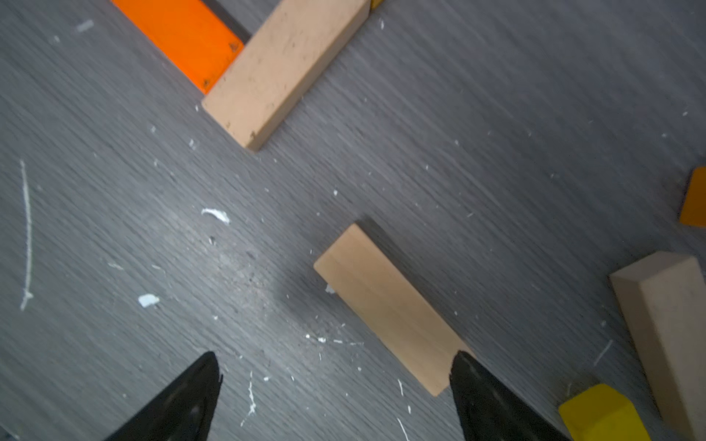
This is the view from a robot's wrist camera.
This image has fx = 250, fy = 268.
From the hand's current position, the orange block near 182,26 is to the left.
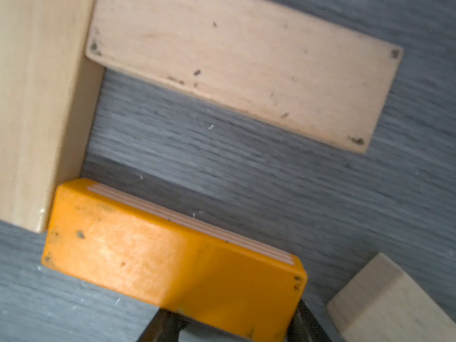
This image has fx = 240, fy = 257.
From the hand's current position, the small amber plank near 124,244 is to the left.
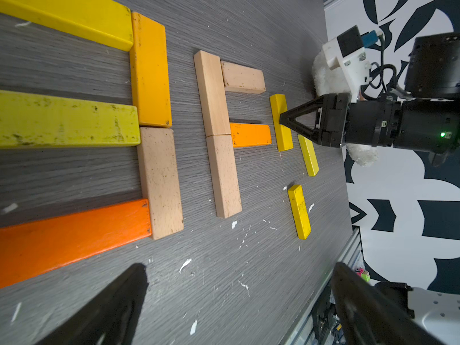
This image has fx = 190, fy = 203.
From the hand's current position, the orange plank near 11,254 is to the left.
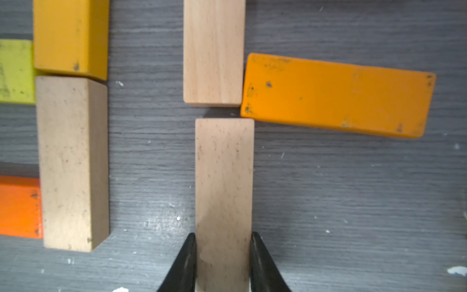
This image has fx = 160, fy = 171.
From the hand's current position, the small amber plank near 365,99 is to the right.
